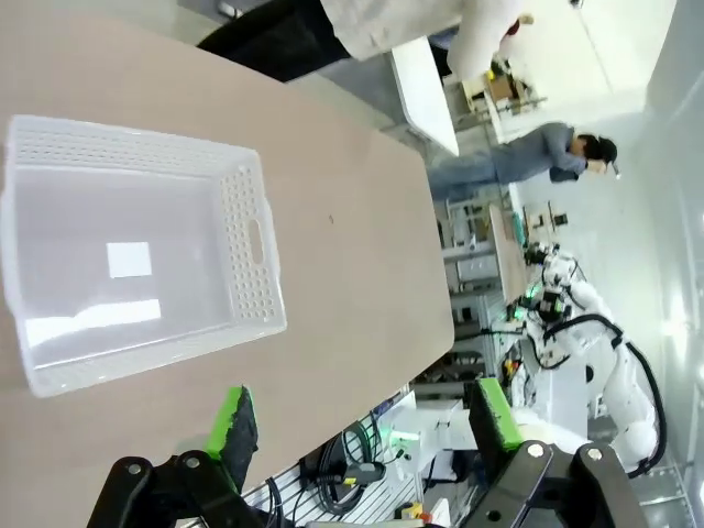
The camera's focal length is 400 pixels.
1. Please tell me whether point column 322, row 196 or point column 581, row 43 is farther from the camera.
point column 581, row 43
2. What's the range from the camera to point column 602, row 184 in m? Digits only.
3.41
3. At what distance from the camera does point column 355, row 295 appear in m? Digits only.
0.71
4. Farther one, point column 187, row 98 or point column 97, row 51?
point column 187, row 98
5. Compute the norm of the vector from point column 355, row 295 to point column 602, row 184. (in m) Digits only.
3.81
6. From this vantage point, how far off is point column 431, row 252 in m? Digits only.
1.06
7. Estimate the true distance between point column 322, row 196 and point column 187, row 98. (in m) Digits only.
0.29
